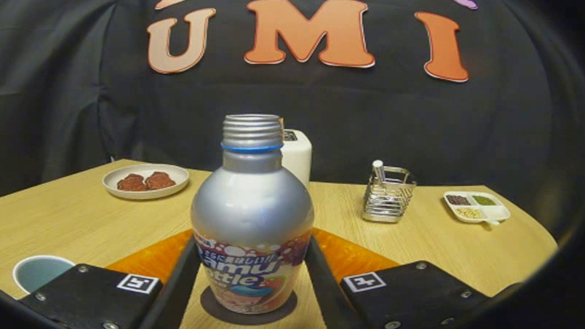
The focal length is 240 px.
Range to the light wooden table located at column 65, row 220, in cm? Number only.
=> 27.2
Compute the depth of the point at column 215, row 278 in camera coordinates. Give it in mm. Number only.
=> 117
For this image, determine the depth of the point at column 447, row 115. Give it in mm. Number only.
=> 605
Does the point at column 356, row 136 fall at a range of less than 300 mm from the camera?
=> No
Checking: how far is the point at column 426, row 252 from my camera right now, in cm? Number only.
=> 31.6
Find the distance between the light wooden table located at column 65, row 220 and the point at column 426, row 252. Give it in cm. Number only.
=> 62.7
